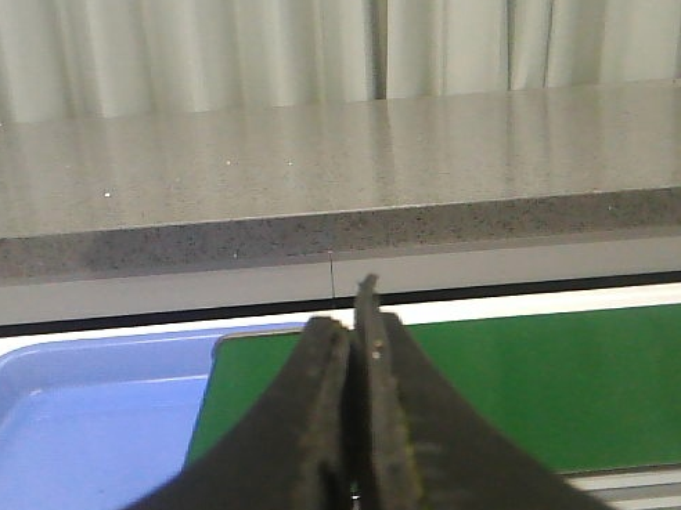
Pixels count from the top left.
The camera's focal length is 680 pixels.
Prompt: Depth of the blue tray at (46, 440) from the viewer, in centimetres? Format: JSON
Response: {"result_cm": 46.7}

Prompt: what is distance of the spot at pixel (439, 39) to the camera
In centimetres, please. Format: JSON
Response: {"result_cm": 103.3}

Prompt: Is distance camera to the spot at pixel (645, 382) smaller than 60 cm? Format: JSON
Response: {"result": true}

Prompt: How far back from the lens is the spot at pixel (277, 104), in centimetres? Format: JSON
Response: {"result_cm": 106.6}

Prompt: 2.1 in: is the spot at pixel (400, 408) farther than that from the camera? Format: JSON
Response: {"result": true}

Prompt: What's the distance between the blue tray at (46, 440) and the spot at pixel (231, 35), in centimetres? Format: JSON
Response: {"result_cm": 72.7}

